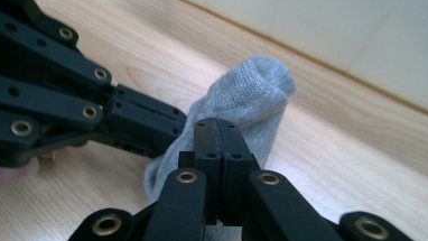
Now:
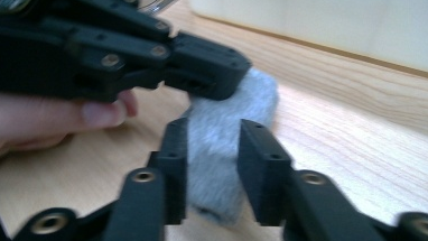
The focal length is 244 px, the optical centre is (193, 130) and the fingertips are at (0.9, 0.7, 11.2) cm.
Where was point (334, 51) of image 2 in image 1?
[316, 61]
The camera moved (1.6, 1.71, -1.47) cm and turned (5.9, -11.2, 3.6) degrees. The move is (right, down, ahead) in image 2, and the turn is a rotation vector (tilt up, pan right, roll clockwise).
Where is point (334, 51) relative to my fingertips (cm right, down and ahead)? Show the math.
In image 1: (316, 61)
Lens distortion: small
Corrected for the turn = (316, 61) rotated by (-5.9, 11.2, -3.6) degrees = (374, 71)
Parallax in x = 374 - 334 = 40 px
Pixels from centre = 374 - 193 = 181 px
Depth = (focal length * move right - pixels from centre * move ahead) / parallax = (244 * 1.6 - 181 * (-1.47)) / 40 = (390.4 - (-266.07)) / 40 = 656.47 / 40 = 16.4 cm
Right of the camera ~ 9.6 cm
Down from the camera ~ -5.4 cm
Offset = (right, down, depth) - fingertips = (9.6, -5.4, 16.4) - (0.9, 0.7, 11.2) = (8.7, -6.1, 5.2) cm
Between the fingers? no
